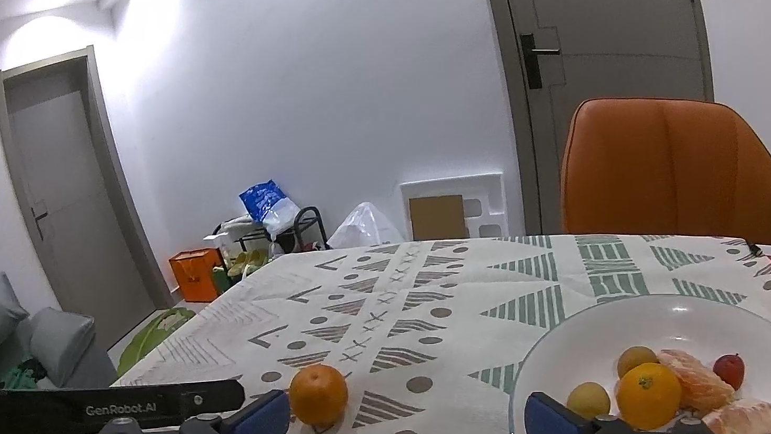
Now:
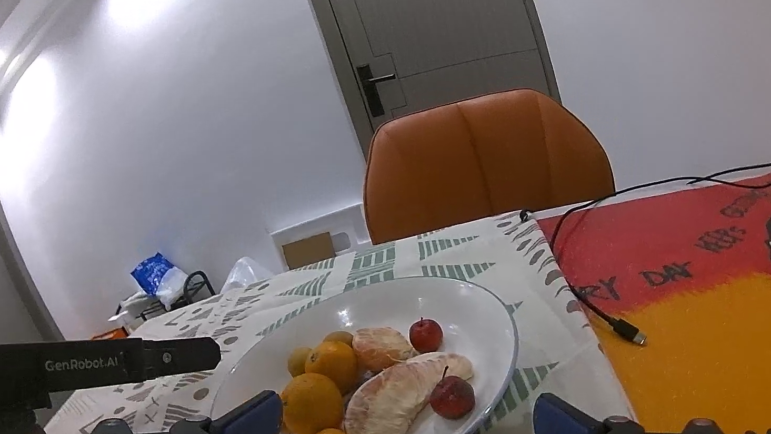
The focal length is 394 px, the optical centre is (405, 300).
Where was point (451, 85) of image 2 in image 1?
[612, 75]
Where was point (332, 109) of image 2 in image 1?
[487, 71]
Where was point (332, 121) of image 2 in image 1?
[485, 83]
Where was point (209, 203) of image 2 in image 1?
[337, 141]
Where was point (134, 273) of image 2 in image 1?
[243, 196]
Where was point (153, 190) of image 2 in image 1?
[277, 117]
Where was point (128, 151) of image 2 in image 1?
[255, 74]
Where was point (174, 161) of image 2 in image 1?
[306, 92]
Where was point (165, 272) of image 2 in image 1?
[276, 201]
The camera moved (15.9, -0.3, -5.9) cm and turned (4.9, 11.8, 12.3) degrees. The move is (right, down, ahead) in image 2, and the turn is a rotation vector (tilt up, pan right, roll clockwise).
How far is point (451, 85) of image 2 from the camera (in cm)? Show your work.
Match in image 1: (612, 75)
Lens distortion: too large to triangulate
Depth ~ 144.8 cm
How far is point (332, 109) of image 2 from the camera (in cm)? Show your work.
Match in image 1: (487, 71)
Lens distortion: too large to triangulate
Depth ~ 151.6 cm
